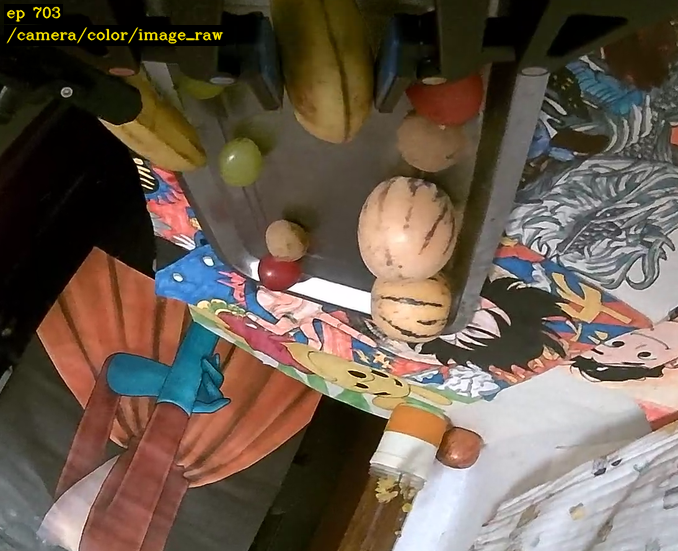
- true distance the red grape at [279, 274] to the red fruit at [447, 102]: 8.6 inches.
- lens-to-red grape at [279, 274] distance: 13.5 inches.
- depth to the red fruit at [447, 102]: 5.9 inches.
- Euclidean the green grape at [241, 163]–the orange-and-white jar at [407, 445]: 18.0 inches.
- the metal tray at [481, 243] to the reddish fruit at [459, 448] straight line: 18.6 inches.
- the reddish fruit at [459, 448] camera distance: 24.0 inches.
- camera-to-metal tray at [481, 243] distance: 9.0 inches.
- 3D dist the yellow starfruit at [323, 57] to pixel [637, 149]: 5.1 inches.
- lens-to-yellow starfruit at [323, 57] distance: 4.8 inches.
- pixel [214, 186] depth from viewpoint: 12.0 inches.
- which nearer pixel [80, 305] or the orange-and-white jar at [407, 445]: The orange-and-white jar at [407, 445].
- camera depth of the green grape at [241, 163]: 9.7 inches.
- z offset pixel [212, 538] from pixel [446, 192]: 20.7 inches.
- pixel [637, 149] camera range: 6.0 inches.
